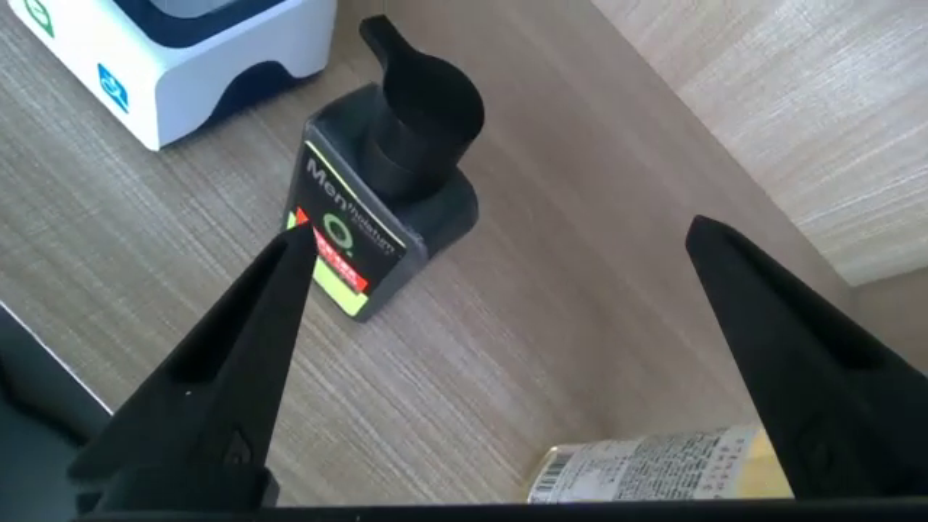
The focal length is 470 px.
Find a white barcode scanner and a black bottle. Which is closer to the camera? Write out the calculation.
White barcode scanner: pixel (179, 60), depth ~ 18.3 cm
Black bottle: pixel (374, 125), depth ~ 13.2 cm
Depths: 13.2 < 18.3
Closer to the camera: black bottle
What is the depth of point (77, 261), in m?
0.182
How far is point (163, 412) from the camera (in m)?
0.065
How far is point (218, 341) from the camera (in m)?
0.078
